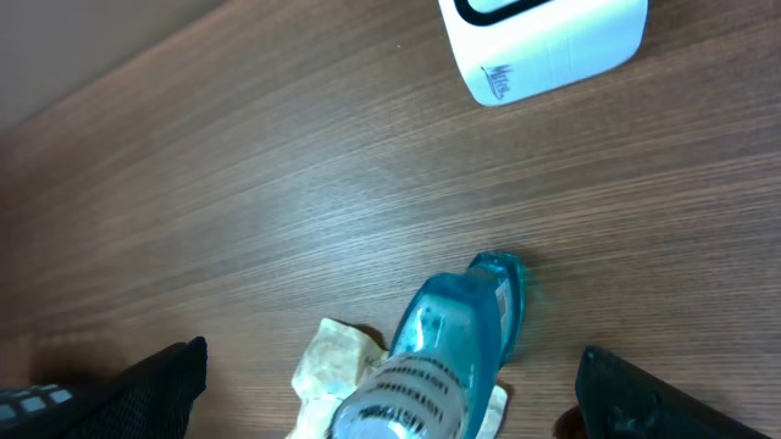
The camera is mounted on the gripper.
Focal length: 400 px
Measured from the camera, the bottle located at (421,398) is 0.106 m away.
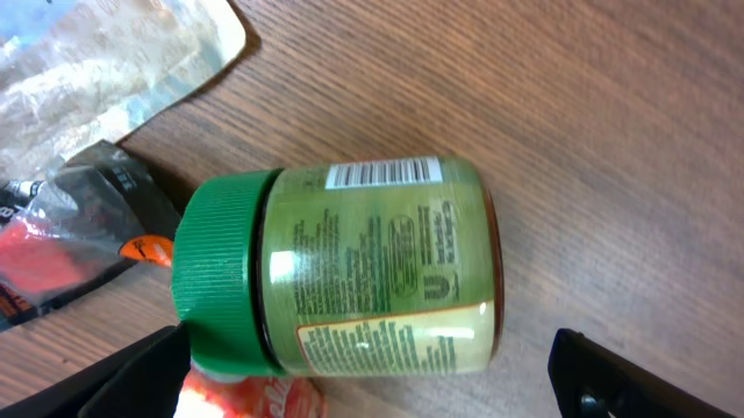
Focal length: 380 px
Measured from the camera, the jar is 0.087 m away.
